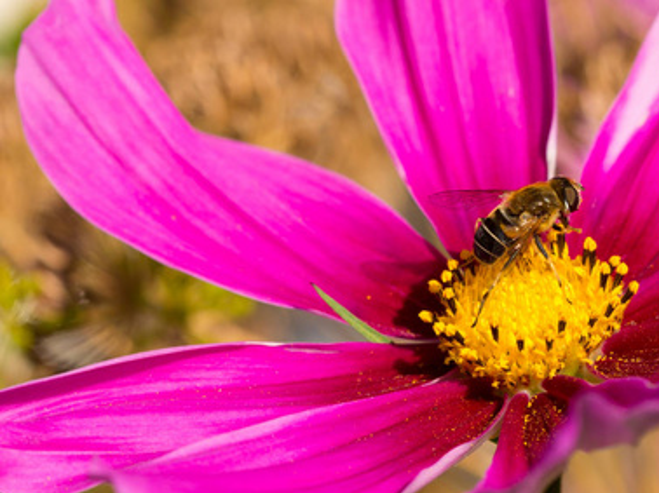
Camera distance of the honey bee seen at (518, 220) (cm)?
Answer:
Estimated at 17.3cm.
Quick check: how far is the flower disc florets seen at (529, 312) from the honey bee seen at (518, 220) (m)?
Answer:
Estimated: 0.010m.
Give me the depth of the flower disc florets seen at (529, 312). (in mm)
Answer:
I'd say 168mm.
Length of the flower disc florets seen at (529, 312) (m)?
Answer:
I make the flower disc florets seen at (529, 312) about 0.020m.
